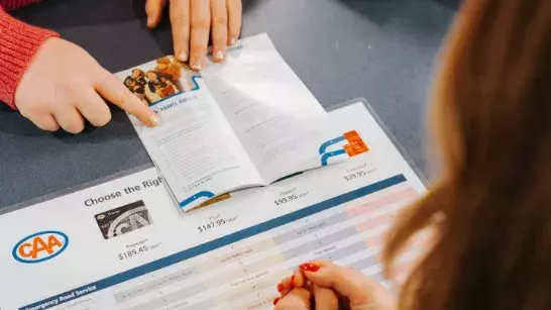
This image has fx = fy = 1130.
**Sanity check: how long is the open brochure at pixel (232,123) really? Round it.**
It's 21 cm long.

